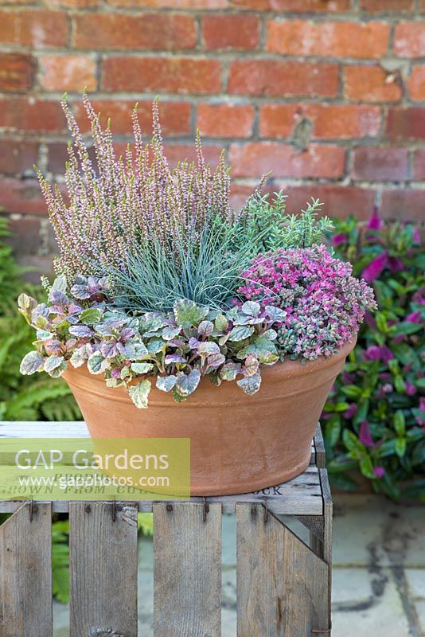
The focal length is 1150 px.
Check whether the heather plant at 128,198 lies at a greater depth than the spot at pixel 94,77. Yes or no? no
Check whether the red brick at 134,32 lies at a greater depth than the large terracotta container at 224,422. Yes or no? yes
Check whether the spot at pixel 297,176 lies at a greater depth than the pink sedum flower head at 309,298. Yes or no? yes
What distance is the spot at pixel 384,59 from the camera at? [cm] roughly 222 centimetres
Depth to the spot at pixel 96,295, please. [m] roughly 1.43 metres
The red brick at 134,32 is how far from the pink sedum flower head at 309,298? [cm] roughly 102 centimetres
